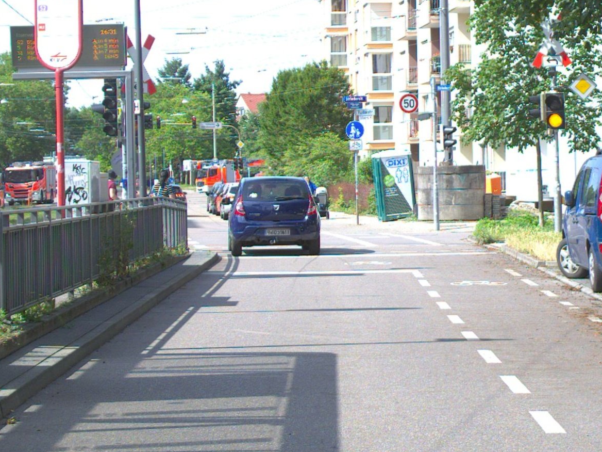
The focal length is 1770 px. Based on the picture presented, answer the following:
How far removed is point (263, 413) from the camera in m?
11.4

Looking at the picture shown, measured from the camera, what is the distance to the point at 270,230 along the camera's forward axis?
32633 millimetres

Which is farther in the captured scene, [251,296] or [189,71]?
[189,71]

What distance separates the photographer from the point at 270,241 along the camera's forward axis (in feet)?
108

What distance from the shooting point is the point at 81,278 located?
17939 millimetres

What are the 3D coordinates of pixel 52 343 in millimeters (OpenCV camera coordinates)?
(-2069, 973, 14793)

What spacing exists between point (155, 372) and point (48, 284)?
254 cm

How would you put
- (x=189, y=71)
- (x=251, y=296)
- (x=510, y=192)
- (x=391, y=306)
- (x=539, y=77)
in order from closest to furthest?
1. (x=391, y=306)
2. (x=251, y=296)
3. (x=189, y=71)
4. (x=539, y=77)
5. (x=510, y=192)

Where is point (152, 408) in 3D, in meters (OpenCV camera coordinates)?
(-0.98, 1.20, 11.75)

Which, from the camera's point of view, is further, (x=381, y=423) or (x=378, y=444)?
(x=381, y=423)

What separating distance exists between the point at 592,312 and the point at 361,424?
935 centimetres

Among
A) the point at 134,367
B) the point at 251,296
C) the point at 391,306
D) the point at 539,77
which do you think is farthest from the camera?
the point at 539,77

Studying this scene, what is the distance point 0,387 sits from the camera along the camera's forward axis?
11.9 metres

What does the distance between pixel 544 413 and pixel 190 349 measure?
16.9 feet

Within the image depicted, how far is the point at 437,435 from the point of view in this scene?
10506 millimetres

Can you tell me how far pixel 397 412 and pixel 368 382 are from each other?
5.71 ft

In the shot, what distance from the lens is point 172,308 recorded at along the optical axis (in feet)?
66.8

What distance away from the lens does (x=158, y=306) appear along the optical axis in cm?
1948

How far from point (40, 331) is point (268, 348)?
2.21m

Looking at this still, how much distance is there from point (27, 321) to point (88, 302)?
2690 mm

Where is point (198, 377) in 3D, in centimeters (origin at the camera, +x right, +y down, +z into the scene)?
(-78, 114, 1346)

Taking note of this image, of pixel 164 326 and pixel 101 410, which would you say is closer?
pixel 101 410

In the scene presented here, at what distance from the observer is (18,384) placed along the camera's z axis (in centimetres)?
1204
